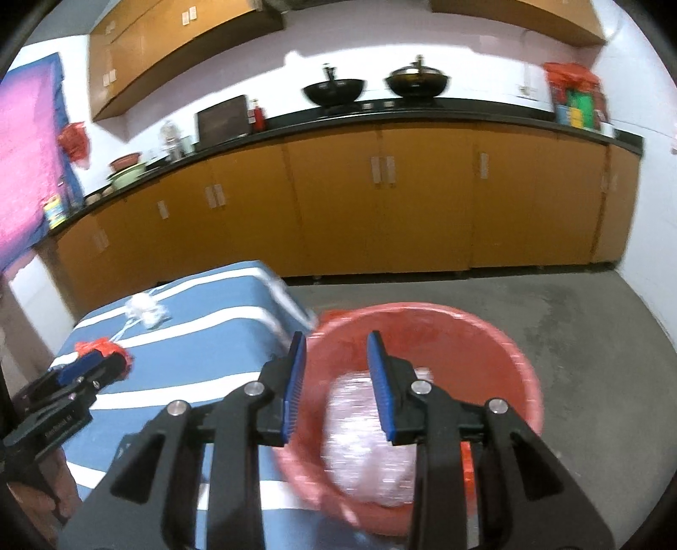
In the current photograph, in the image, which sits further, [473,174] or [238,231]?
[238,231]

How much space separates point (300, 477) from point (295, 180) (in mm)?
1027

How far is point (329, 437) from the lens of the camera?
0.253 m

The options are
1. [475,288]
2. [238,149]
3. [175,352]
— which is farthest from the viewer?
[475,288]

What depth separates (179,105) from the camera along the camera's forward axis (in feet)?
4.392

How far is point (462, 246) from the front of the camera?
105.3 centimetres

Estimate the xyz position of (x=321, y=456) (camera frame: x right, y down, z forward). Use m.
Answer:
(-0.016, 0.188, 0.225)

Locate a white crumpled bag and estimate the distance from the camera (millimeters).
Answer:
(146, 311), 371 millimeters

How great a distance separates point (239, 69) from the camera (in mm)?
1187

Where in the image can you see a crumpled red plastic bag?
[100, 348]

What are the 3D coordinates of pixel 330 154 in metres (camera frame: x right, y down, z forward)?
(-0.027, -0.475, 0.936)

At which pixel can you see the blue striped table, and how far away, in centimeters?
[203, 322], 36.6 centimeters

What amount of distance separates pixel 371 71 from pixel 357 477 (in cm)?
165.3

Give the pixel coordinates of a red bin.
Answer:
[499,339]

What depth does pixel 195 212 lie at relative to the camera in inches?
45.70

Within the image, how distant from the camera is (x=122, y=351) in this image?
0.951ft

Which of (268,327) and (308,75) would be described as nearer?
(268,327)

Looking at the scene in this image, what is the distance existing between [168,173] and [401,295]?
1.321 m

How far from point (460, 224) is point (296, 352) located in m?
1.078

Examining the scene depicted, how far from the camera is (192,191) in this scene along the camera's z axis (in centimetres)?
109.9

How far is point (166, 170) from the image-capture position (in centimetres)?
105.2
